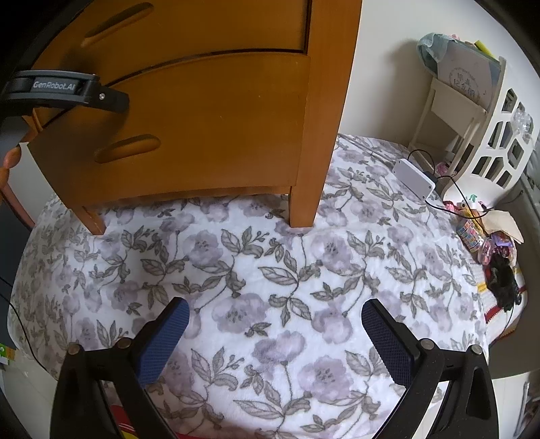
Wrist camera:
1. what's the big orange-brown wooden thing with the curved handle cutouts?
a chest of drawers
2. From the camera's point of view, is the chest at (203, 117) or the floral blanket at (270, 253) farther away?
the floral blanket
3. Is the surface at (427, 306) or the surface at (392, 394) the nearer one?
the surface at (392, 394)
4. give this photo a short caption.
a gripper reaches over a grey floral cloth in front of a wooden piece of furniture.
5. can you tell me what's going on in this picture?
two black gripper fingers hover over a white cloth with grey flowers and leaves, with wooden furniture behind it, another black gripper and part of a hand on the left, and a white rack, cables and assorted clutter on the right.
